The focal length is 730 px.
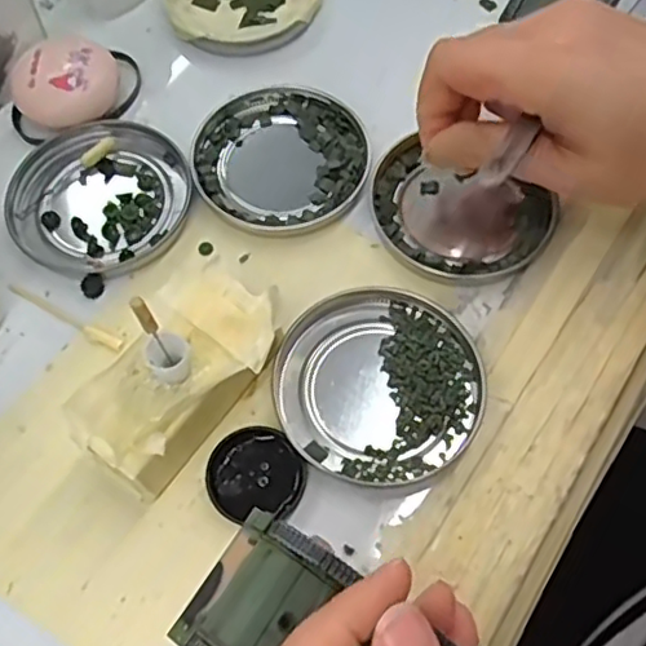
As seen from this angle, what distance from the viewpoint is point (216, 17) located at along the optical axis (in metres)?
0.38

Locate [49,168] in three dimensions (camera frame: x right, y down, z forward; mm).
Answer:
(-126, -71, 333)

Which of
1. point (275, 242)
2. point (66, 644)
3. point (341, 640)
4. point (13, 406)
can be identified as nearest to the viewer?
point (341, 640)

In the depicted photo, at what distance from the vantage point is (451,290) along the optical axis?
0.30 metres

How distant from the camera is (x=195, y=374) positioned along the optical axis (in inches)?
10.03

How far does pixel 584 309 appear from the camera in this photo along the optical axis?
29.7 centimetres

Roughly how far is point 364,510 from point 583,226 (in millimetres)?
150

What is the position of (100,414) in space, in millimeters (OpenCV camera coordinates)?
(-76, 31, 248)

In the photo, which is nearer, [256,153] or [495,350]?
[495,350]

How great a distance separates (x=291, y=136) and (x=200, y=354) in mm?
132

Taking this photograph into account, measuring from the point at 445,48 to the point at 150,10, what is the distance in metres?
0.17

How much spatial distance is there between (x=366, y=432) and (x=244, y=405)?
48 millimetres

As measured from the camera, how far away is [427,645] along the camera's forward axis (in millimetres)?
183

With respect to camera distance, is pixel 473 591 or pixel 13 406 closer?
pixel 473 591

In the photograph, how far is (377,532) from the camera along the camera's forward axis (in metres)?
0.26

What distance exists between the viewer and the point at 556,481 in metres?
0.27

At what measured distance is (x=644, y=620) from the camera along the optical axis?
1.218ft

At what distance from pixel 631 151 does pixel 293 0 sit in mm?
206

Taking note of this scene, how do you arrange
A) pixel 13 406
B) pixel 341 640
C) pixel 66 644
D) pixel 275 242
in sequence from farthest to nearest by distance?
pixel 275 242 → pixel 13 406 → pixel 66 644 → pixel 341 640

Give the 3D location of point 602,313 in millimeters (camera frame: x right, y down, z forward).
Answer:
(114, -4, 296)

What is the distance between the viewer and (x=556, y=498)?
26.6 cm

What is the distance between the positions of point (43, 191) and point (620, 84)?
0.24 m
